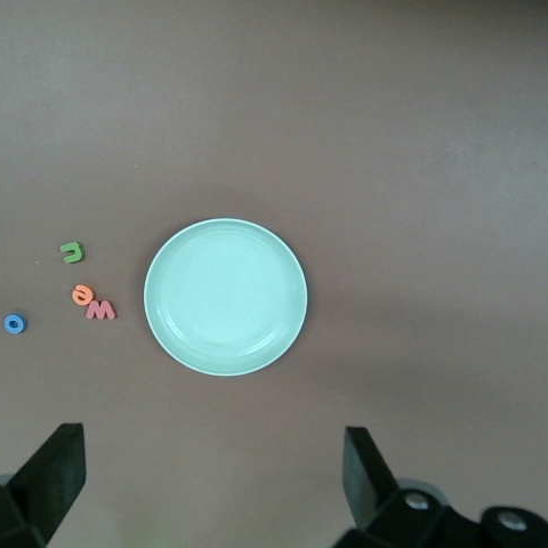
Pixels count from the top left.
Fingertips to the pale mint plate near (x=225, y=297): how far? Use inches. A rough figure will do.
16 inches
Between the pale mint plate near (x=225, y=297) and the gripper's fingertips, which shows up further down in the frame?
the gripper's fingertips
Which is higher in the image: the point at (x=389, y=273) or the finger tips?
the point at (x=389, y=273)
